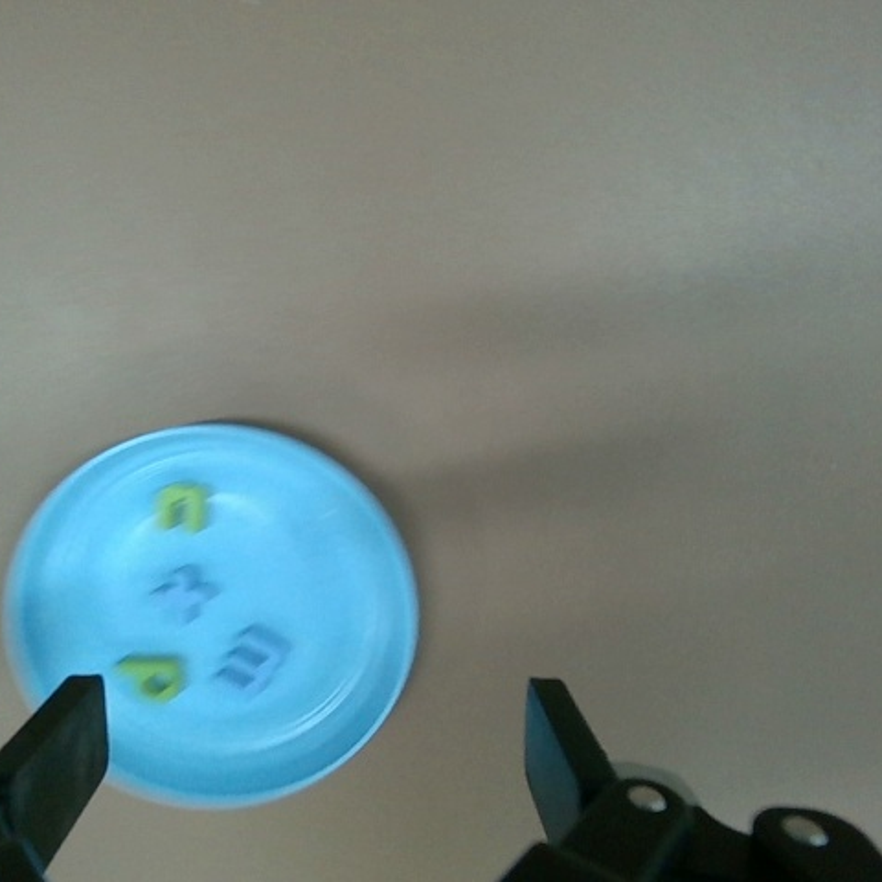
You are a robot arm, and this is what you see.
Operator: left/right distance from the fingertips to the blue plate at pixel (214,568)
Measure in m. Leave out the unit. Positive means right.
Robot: -0.065
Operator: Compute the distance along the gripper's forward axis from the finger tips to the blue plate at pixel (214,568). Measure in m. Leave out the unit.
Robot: 0.202
